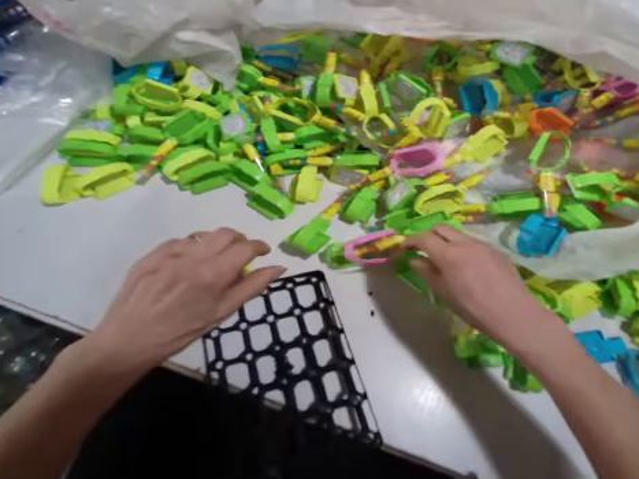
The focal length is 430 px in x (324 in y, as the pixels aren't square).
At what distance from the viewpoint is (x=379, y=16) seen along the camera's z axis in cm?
39.8

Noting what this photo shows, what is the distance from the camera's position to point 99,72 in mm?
493

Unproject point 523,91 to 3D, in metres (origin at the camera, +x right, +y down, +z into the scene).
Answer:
(0.249, -0.235, 0.454)

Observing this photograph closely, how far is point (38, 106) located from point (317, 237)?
40.2 centimetres

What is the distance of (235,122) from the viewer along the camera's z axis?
1.678 feet

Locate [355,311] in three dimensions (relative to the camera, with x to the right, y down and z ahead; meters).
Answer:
(0.038, 0.087, 0.439)

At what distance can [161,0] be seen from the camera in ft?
1.40

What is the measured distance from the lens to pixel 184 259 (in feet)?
1.04

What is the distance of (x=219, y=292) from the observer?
31.4 centimetres

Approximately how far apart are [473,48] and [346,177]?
266 mm

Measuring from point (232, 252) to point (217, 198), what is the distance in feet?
0.67

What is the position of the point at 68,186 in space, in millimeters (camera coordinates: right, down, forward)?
(-269, -82, 496)

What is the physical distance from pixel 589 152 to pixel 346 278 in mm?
319

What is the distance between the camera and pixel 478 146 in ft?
1.42

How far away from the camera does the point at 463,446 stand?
1.272 feet

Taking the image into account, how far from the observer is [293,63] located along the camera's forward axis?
0.54m
